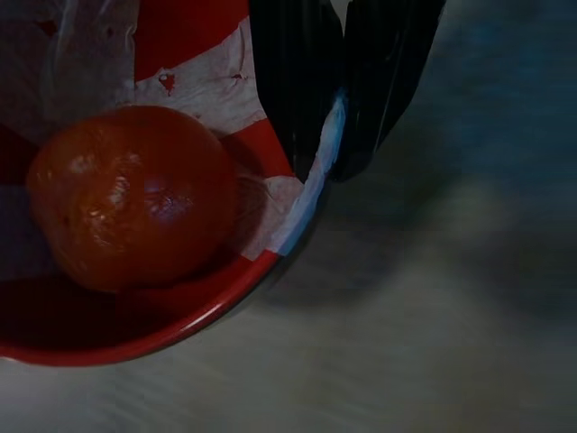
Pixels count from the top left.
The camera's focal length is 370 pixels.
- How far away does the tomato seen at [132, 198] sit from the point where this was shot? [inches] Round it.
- approximately 4 inches
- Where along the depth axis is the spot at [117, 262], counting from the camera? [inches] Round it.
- approximately 4 inches
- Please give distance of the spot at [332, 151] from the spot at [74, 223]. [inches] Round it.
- approximately 3 inches
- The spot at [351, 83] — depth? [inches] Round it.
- approximately 3 inches
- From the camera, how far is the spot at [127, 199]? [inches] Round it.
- approximately 4 inches
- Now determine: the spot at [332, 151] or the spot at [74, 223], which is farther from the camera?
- the spot at [74, 223]
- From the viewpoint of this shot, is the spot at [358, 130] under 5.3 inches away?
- yes
